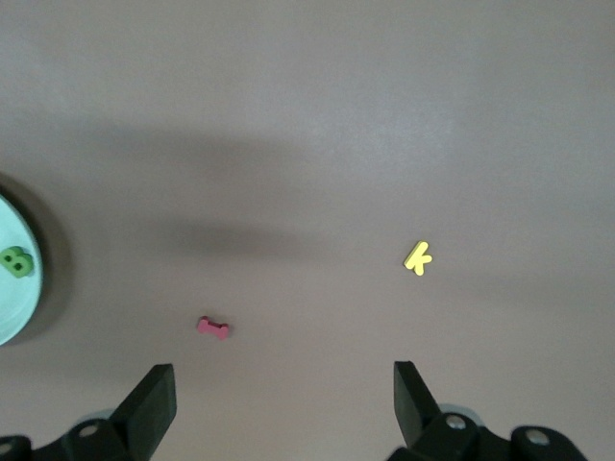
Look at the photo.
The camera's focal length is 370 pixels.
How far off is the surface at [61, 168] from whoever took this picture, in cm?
36.5 cm

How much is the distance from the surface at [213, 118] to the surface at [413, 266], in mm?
252 mm

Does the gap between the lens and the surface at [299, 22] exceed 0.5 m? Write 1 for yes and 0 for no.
0

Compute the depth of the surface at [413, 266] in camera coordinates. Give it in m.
0.394 m

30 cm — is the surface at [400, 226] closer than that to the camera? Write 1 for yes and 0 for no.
0

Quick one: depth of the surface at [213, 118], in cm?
35.8 cm

